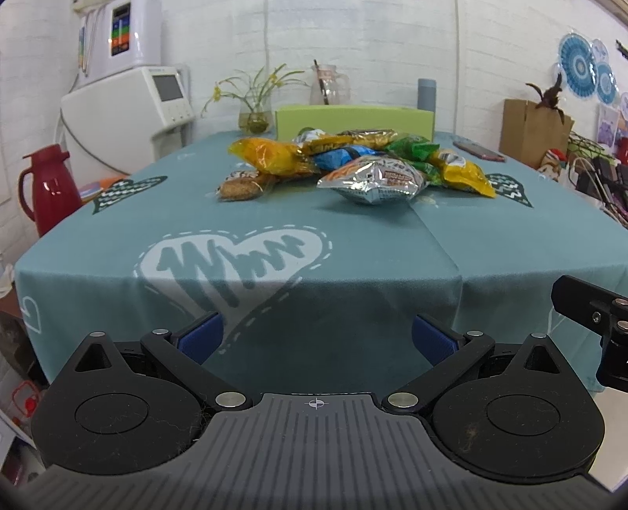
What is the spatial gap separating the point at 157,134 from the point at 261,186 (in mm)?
642

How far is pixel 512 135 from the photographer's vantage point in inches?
33.74

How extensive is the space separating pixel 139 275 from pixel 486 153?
679 mm

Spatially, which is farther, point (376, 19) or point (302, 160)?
point (376, 19)

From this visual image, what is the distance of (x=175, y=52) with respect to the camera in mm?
793

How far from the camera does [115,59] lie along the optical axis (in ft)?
1.982

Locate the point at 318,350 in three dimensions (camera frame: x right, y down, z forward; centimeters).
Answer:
(-0.1, 7.6, 20.4)

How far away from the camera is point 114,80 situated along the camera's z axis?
0.621 meters

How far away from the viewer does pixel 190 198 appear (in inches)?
13.50

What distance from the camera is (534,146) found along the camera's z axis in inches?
31.50

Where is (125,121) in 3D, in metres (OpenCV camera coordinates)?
(-0.597, -0.380, 0.694)

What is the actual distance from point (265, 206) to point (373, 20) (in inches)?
34.48

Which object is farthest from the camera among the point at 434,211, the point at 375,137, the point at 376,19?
the point at 376,19

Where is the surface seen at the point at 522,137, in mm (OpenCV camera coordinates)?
(711, -381, 799)

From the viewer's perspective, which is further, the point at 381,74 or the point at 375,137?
the point at 381,74

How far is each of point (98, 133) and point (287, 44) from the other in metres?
0.694

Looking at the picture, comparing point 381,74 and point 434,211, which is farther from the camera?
point 381,74

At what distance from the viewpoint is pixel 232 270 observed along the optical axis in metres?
0.202

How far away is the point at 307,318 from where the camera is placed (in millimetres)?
199

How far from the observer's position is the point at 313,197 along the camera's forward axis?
0.332 m

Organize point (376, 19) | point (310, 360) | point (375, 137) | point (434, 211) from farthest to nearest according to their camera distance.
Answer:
point (376, 19)
point (375, 137)
point (434, 211)
point (310, 360)

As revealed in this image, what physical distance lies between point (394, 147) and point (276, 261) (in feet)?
0.787

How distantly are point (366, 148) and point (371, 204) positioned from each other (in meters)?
0.088
